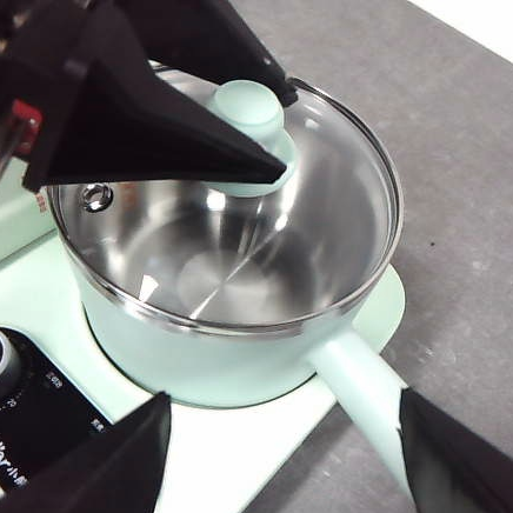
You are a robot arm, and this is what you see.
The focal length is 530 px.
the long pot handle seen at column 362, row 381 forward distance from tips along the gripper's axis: 91 millimetres
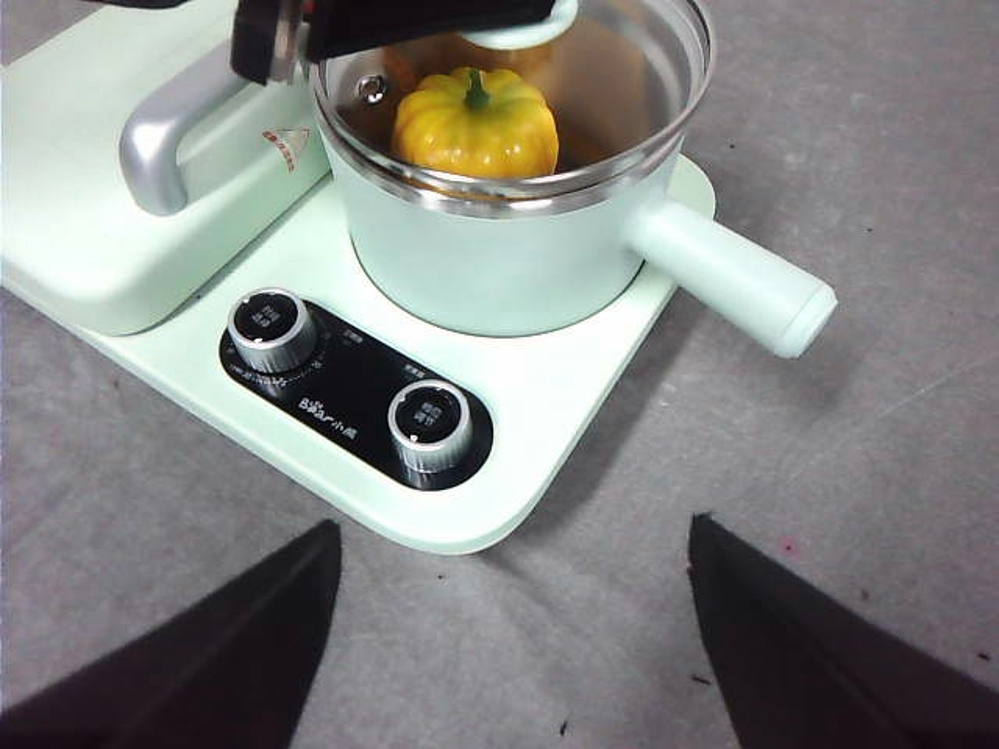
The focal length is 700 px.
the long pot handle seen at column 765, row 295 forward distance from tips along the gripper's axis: 148 millimetres
